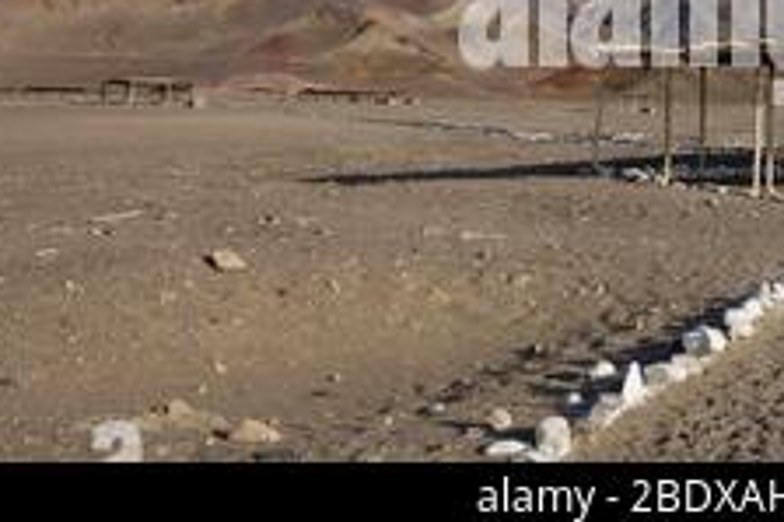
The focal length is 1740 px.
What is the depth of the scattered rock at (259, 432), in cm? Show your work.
Edges: (230, 429), (283, 434)
True span ≈ 28.8 cm
Span in pixels = sqrt((283 - 230)^2 + (434 - 429)^2) = 53 px
Distance from the camera = focal length * true span / span in pixels = 1740 * 28.8 / 53 = 945.5 cm
